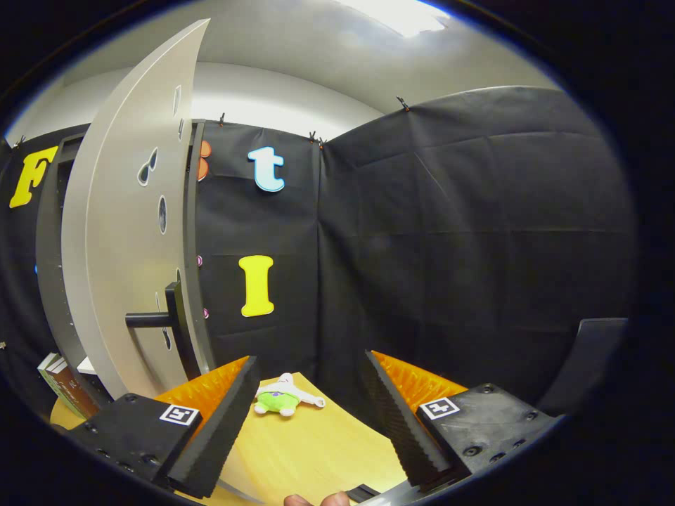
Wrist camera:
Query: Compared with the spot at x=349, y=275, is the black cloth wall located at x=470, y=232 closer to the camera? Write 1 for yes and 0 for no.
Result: 1
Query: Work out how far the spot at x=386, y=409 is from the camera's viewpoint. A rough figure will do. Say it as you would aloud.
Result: Eighty-seven millimetres
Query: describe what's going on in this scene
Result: a two-fingered gripper is over a light wooden table with a small white and green plush-looking toy on it. to the left is a pale cabinet door with a dark handle, and some books are near the bottom left. black cloth hangs around the space, with colorful letters stuck on it.
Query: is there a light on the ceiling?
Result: yes, there's one up top
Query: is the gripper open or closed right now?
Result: it's open, with a wide gap between the two fingers.
